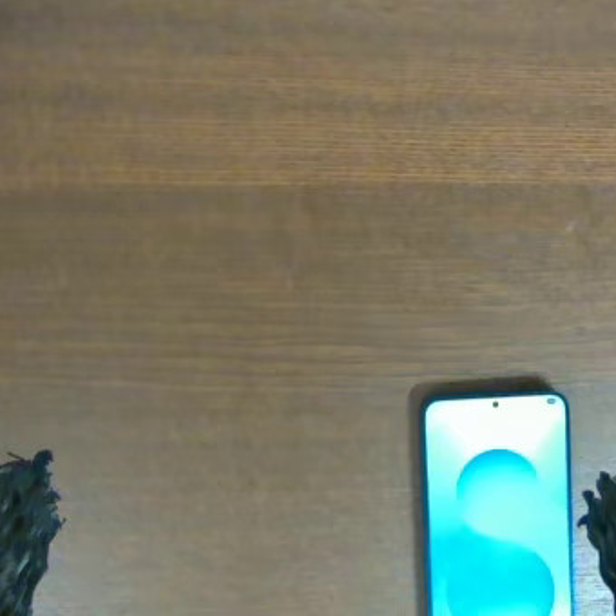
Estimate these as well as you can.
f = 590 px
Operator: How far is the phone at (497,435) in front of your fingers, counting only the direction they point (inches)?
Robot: 6.4 in from the fingertips.
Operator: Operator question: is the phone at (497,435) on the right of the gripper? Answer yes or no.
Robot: yes
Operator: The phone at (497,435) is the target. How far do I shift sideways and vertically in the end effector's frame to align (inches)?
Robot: The gripper should go 3.2 in to the right and 4.8 in down.
